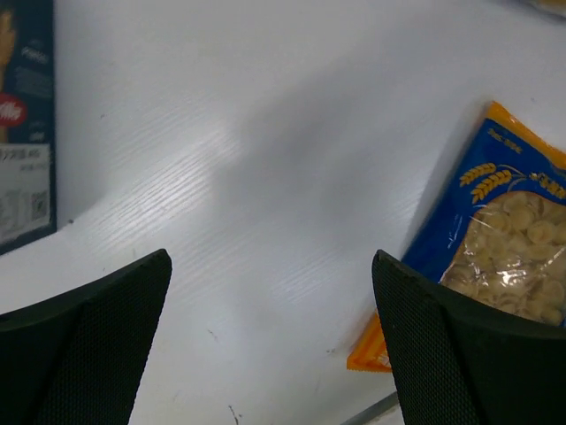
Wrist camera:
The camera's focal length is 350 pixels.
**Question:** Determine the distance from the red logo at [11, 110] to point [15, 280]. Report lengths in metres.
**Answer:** approx. 0.16 m

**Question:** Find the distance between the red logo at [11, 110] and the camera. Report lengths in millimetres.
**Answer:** approx. 231 mm

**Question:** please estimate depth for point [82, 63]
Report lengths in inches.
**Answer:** approx. 11 in

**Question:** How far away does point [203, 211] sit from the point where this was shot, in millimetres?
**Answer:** approx. 312 mm

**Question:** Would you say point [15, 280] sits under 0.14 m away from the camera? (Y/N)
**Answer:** N

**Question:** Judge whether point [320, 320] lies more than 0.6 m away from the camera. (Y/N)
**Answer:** N

